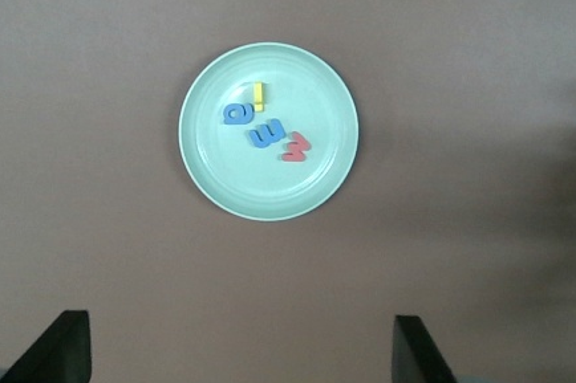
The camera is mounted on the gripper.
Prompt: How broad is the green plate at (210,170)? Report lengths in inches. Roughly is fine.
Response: It measures about 8 in.

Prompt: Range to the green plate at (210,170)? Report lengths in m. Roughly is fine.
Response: Close to 0.59 m.

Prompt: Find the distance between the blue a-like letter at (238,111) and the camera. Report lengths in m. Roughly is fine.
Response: It's about 0.58 m away.

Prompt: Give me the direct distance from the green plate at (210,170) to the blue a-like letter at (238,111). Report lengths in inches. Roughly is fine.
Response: 3 in or so.

